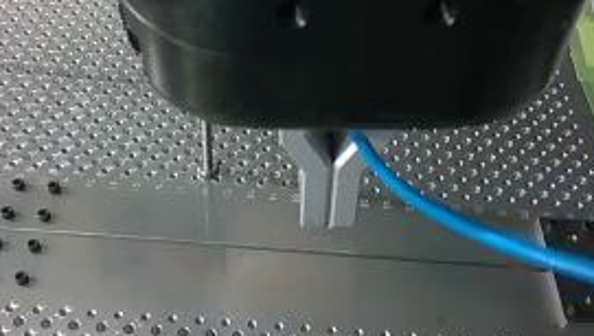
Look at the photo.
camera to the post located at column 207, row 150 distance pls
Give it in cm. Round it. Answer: 57 centimetres.
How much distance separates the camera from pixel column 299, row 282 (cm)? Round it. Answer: 53 centimetres.
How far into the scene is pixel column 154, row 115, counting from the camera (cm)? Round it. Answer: 63 centimetres.
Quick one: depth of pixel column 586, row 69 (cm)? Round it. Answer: 73 centimetres.
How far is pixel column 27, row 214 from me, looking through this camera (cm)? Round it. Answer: 55 centimetres.
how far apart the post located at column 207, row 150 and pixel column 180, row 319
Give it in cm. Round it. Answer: 15 centimetres.
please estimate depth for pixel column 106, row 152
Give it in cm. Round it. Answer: 60 centimetres.
